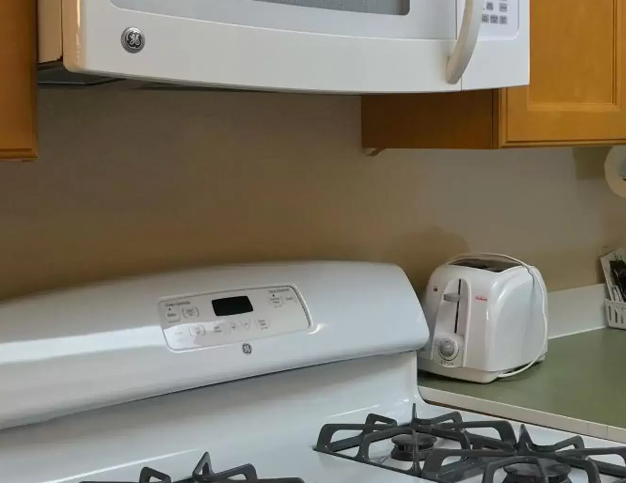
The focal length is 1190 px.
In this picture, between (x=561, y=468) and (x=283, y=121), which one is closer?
(x=561, y=468)

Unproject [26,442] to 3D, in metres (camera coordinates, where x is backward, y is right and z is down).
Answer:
(-1.45, -0.34, 0.24)

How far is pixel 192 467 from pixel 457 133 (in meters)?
0.63

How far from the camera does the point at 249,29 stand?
53.1 inches

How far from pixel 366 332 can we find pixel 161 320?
34 cm

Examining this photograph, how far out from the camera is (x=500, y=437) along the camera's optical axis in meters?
1.60

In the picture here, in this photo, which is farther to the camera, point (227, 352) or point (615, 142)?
point (615, 142)

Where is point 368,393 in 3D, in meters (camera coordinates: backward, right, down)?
(-1.80, 0.08, 0.23)

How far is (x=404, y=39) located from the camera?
1.51 m

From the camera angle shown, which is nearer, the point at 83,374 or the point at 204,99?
the point at 83,374

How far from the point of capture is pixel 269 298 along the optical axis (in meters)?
1.68

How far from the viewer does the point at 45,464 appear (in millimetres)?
1466

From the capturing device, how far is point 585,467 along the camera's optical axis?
1426mm

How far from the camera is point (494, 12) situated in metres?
1.62

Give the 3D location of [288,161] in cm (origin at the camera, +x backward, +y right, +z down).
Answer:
(-187, -4, -12)

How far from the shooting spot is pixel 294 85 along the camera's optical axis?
4.58 ft

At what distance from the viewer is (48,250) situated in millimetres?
1613

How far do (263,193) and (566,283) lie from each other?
2.51 ft

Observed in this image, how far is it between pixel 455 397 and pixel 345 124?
1.57 ft

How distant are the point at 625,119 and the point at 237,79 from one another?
2.75ft

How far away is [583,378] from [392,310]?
1.17 feet
